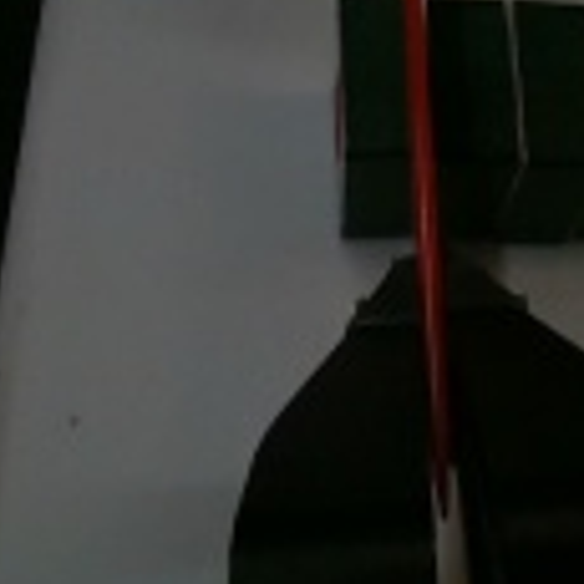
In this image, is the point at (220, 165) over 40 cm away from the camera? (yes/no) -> no
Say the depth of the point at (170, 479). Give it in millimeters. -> 197 mm
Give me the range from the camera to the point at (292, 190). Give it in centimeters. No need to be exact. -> 21 cm
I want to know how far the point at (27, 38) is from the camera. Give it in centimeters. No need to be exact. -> 23 cm
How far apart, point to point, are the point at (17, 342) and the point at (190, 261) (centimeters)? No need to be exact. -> 4 cm
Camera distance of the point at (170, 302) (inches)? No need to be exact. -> 8 in
